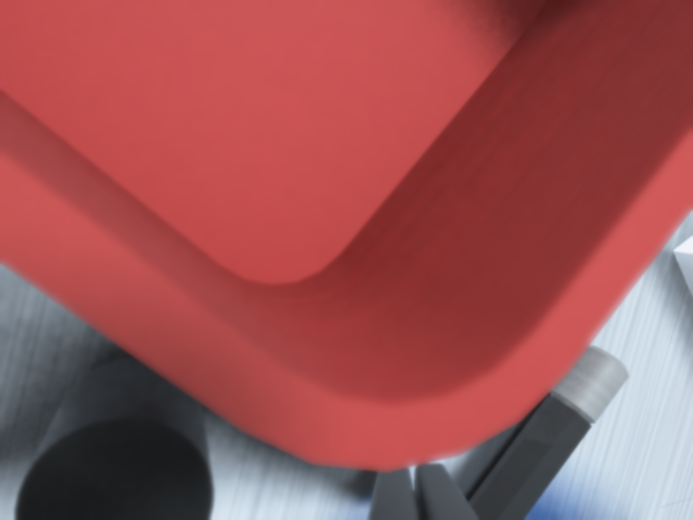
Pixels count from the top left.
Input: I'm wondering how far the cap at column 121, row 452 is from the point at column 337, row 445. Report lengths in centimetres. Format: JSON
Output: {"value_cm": 4.0}
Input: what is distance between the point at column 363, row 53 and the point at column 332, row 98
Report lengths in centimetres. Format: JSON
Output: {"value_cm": 1.0}
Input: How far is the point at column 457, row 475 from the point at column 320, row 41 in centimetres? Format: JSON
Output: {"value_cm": 8.9}
